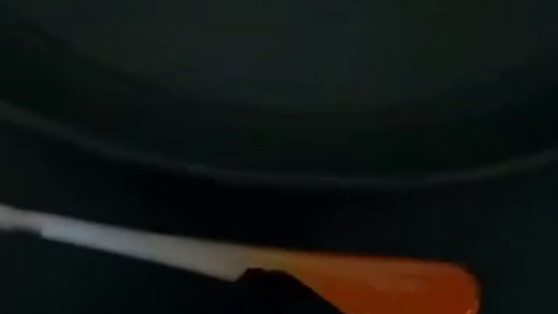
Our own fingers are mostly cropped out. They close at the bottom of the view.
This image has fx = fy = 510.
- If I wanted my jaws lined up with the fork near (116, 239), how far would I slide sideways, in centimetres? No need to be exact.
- Left 3 centimeters
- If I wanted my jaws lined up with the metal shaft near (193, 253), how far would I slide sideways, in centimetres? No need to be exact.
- Left 2 centimeters
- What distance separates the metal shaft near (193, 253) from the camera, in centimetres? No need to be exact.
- About 11 centimeters
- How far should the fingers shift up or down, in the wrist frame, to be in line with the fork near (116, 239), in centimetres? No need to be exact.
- Up 1 centimeter
